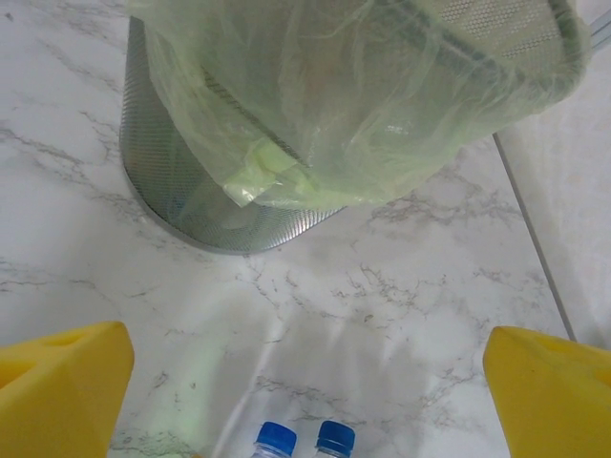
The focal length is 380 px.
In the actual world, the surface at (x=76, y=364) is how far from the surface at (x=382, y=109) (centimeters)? Around 12 centimeters.
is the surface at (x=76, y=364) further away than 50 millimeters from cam Yes
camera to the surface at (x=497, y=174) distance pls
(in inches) About 28 inches from the camera.
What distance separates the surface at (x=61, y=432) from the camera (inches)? Looks like 3 inches.
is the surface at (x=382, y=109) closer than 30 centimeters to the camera Yes
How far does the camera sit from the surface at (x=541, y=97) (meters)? Maybe 0.16 meters.
